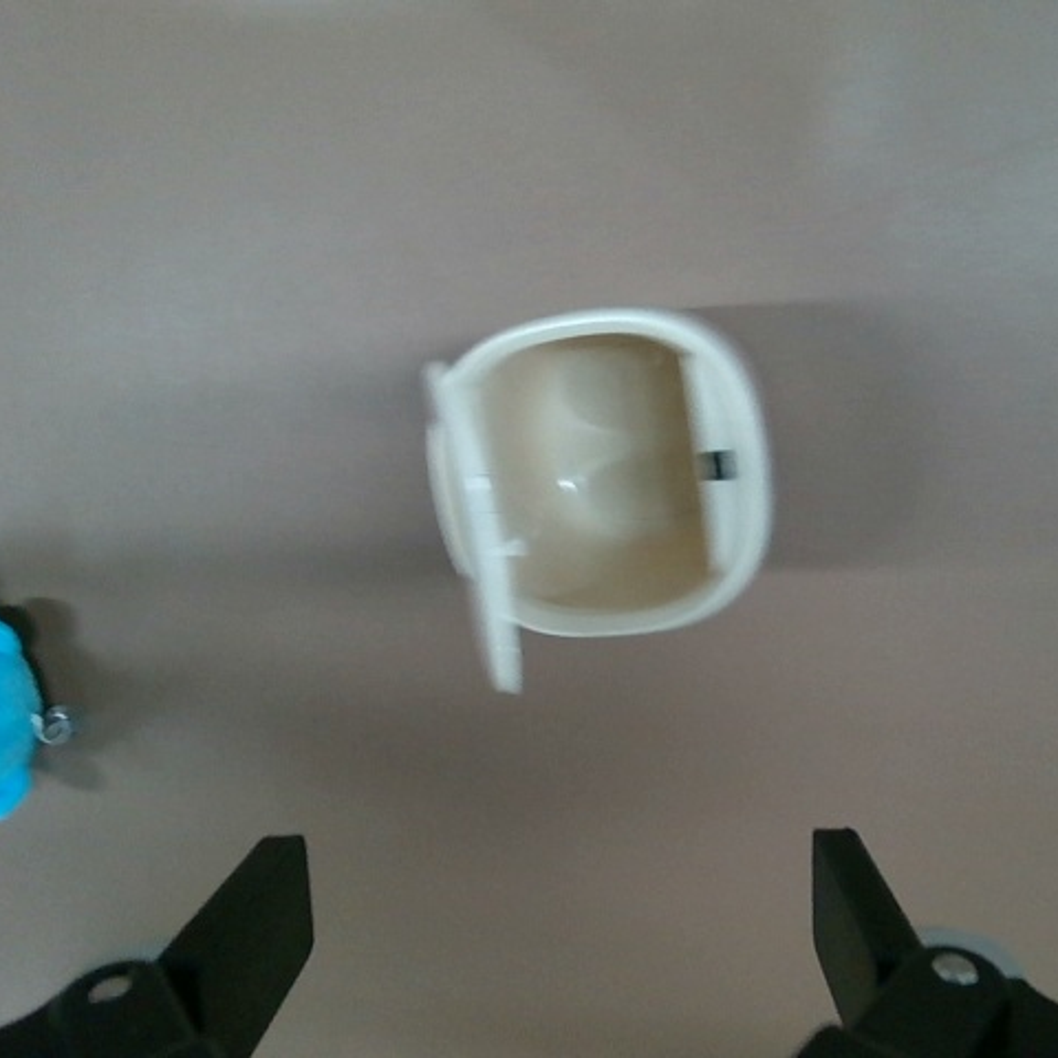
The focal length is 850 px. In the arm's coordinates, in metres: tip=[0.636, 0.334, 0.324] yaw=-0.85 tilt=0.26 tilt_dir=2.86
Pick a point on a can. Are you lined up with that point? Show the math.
Can: at (728, 472)
Spot straight below the gripper: (736, 472)
Offset right in the image ≈ 0.009 m
Offset up in the image ≈ 0.027 m
Image right, in the arm's axes = (cos(yaw), sin(yaw)) = (cos(-0.85), sin(-0.85)) = (0.660, -0.751)
Image up, in the arm's axes = (-sin(yaw), cos(yaw)) = (0.751, 0.660)
Move = offset right × image right + offset up × image up = 0.009 × (0.660, -0.751) + 0.027 × (0.751, 0.660) = (0.026, 0.011) m
Target = tip + move = (0.636, 0.334) + (0.026, 0.011) = (0.662, 0.345) m
Length of the move = √(0.026² + 0.011²) = 0.028 m
Lined up (within 0.02 m)? 0.028 ≥ 0.02, so no
